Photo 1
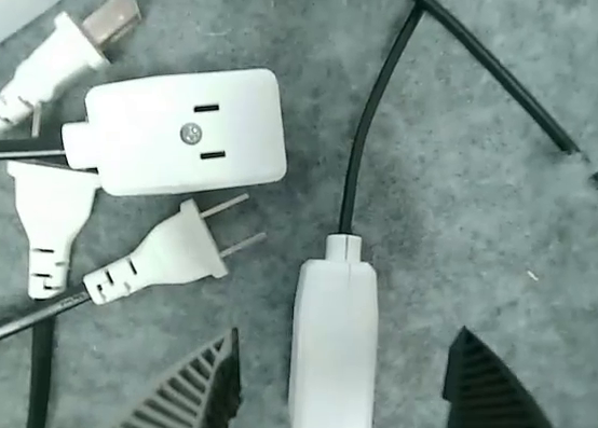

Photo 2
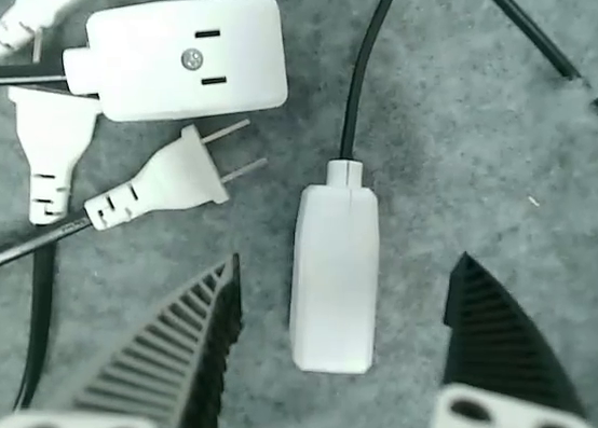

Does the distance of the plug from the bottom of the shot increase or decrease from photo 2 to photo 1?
decrease

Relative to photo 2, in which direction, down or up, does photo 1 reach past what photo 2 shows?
up

